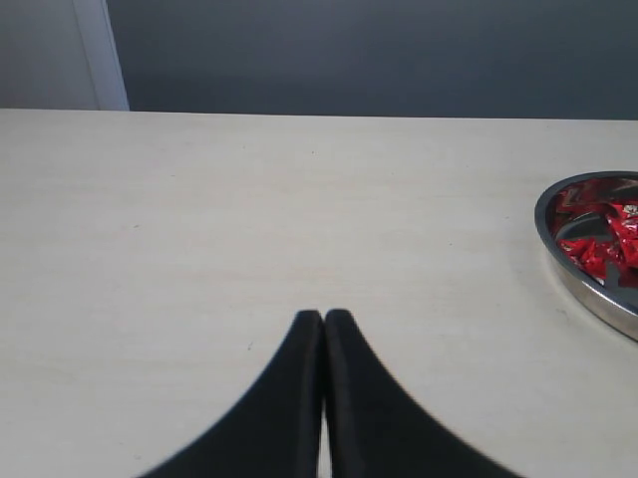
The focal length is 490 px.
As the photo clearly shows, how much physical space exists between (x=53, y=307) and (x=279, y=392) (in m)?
0.355

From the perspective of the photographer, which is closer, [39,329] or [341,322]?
[341,322]

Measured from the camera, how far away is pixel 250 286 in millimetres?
401

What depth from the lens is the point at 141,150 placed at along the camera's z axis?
1.950 feet

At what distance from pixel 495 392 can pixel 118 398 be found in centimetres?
24.2

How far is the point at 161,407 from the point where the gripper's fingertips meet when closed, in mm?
227

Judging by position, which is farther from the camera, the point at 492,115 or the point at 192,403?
the point at 492,115

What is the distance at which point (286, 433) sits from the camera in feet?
0.224

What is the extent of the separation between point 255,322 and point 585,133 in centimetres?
53.8

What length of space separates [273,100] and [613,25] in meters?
0.595

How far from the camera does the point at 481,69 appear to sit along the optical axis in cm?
87.9

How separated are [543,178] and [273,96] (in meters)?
0.513

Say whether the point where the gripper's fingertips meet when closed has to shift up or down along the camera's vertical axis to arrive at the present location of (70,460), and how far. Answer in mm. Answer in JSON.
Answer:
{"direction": "down", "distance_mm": 104}

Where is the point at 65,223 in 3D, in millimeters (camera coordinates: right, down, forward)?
(-237, 6, 467)

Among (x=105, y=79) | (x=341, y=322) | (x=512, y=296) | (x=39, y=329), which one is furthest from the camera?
(x=105, y=79)

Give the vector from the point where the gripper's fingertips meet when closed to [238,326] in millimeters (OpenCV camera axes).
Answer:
(-60, 49, 245)

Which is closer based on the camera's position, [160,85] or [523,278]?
[523,278]

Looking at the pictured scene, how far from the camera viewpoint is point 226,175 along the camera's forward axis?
54.9 cm

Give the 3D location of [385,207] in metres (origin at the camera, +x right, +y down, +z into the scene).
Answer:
(0.071, -0.010, 0.507)

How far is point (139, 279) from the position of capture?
405 mm

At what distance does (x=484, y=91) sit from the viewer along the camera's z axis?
0.905 metres

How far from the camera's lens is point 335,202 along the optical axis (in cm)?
51.1

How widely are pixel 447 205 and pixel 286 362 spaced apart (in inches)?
17.62

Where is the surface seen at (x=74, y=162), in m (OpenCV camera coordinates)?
(-0.277, -0.062, 0.564)

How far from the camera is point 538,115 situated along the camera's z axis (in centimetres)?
92.6

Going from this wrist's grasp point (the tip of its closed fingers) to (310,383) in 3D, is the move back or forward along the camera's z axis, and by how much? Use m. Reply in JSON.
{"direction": "back", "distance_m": 0.034}

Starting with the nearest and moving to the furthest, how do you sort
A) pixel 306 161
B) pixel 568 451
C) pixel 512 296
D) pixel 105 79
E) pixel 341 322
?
pixel 341 322
pixel 568 451
pixel 512 296
pixel 306 161
pixel 105 79
